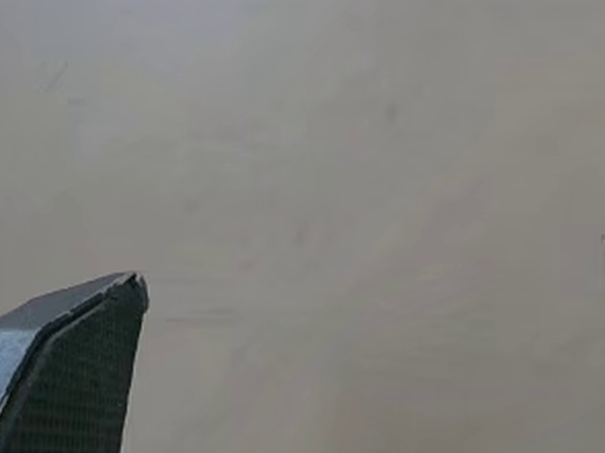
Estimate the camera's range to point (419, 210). 17.5 centimetres.
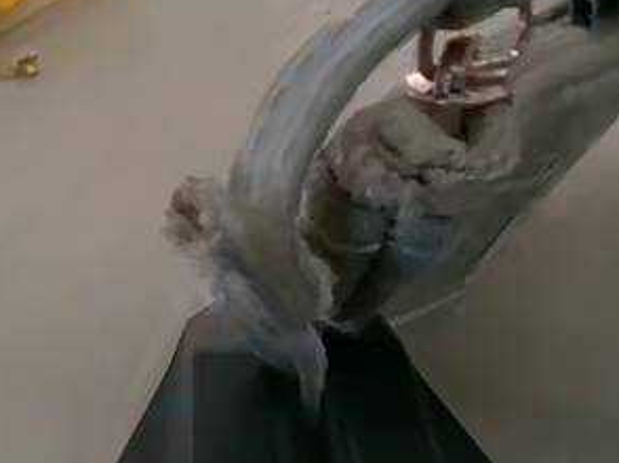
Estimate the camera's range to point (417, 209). 8.2 centimetres.
